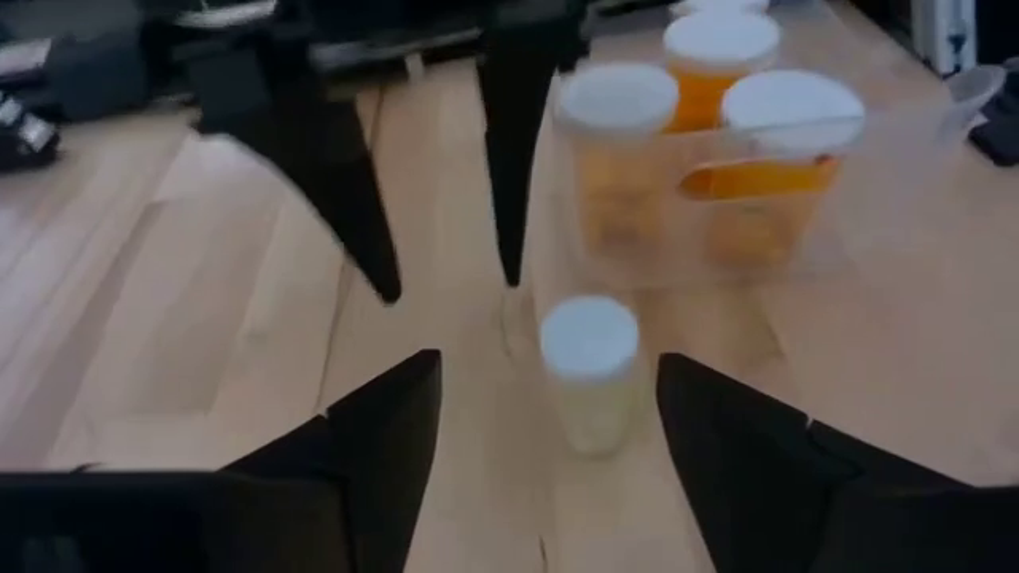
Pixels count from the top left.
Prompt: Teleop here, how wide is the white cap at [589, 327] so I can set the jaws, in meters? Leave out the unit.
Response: 0.027

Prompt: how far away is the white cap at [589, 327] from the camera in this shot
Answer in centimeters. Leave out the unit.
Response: 14.3

